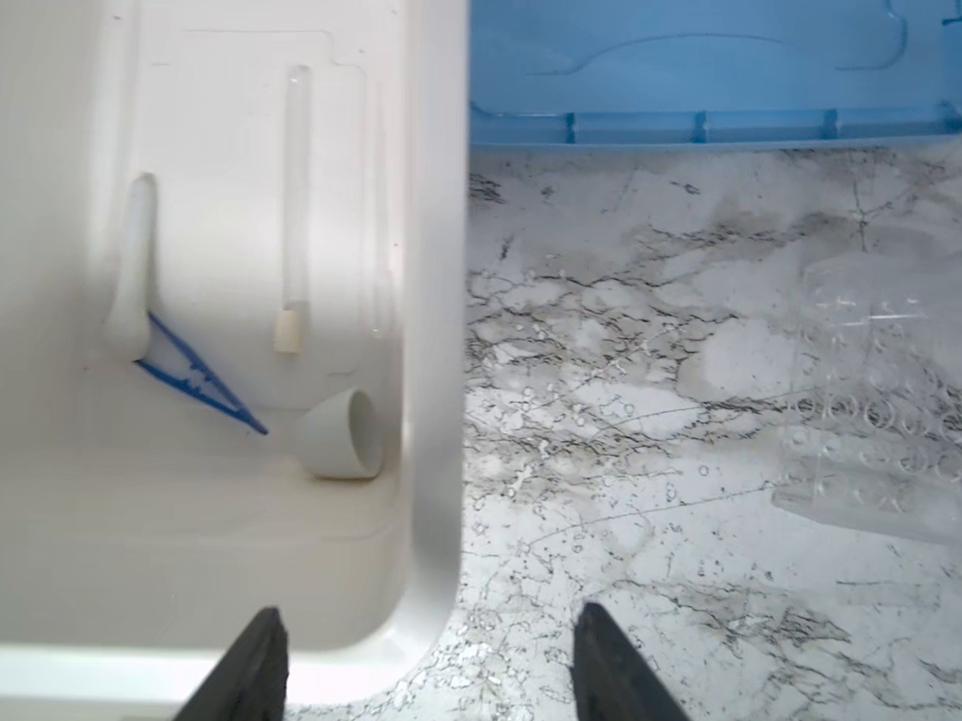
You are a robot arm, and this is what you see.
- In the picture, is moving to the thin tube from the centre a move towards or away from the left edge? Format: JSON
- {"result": "towards"}
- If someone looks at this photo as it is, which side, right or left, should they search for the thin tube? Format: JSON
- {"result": "left"}
